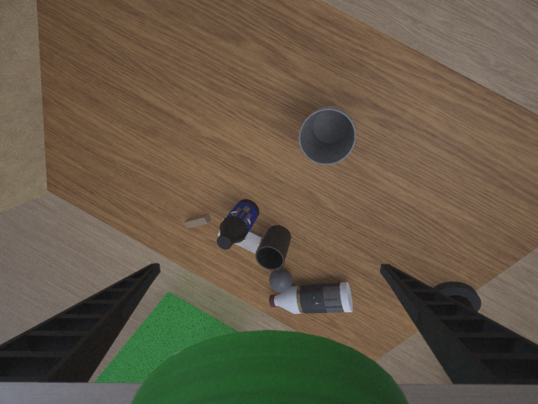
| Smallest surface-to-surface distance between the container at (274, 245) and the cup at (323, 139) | 19.9 centimetres |
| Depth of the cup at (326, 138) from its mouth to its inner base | 9.4 centimetres |
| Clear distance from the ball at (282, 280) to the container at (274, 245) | 5.0 centimetres |
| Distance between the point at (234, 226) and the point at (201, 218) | 15.2 centimetres |
